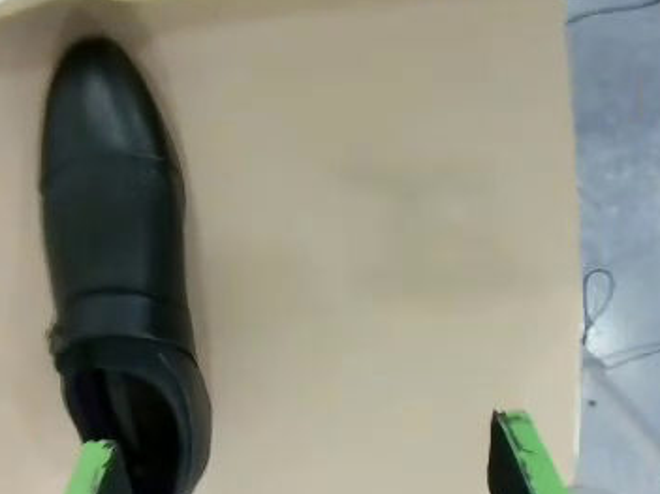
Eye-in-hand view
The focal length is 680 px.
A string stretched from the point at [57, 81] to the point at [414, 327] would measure 264 millimeters.
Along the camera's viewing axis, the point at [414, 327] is 434 millimeters out.
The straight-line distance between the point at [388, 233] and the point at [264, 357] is 113 millimeters.
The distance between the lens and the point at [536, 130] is 401 millimeters.
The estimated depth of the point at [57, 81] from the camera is 346 millimeters.
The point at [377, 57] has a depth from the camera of 383 millimeters.
